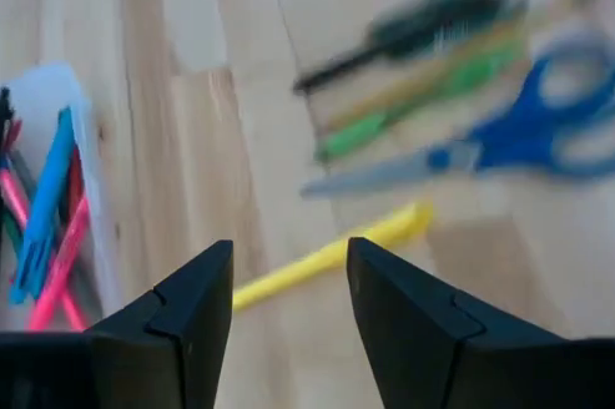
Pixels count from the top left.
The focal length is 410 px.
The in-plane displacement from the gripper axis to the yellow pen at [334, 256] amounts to 33 mm to the right and 56 mm down.
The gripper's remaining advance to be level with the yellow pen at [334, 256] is 101 mm.
